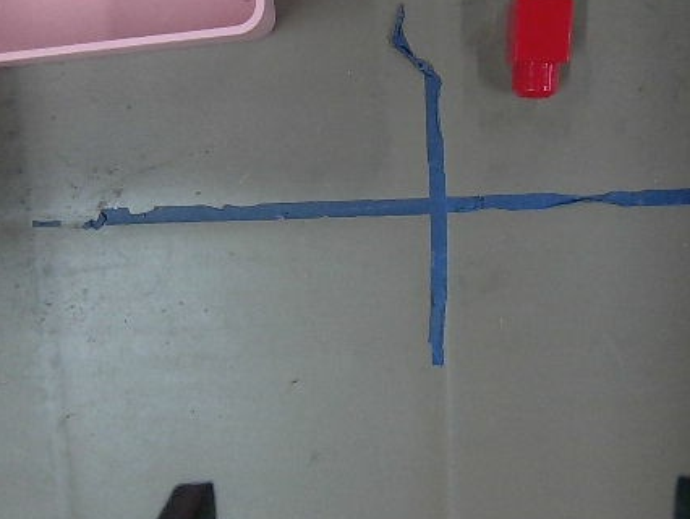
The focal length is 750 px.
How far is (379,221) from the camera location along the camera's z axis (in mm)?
466

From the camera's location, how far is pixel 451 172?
458 millimetres

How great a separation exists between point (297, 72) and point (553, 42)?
0.494 ft

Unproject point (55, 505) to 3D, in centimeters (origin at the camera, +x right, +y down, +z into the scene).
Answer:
(-19.0, 16.1, 51.4)

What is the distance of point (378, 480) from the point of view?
1.636ft

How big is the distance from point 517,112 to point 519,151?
0.02 meters

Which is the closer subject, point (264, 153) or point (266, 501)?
point (264, 153)

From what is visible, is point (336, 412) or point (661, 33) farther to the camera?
point (336, 412)

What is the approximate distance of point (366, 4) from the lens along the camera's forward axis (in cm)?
44.1

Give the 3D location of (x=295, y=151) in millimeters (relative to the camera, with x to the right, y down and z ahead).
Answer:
(-30, -66, 461)

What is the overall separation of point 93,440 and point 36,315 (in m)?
0.09

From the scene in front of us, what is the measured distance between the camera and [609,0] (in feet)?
1.42

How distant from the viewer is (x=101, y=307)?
19.16 inches

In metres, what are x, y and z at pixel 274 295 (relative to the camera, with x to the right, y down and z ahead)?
(-0.044, 0.023, 0.479)

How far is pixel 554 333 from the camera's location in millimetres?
473

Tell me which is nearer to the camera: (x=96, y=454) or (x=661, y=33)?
(x=661, y=33)

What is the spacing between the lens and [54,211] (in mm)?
477

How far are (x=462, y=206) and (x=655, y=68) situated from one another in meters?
0.14

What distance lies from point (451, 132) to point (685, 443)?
25.3 centimetres

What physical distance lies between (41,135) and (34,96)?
0.02 m

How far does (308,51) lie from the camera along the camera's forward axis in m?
0.45
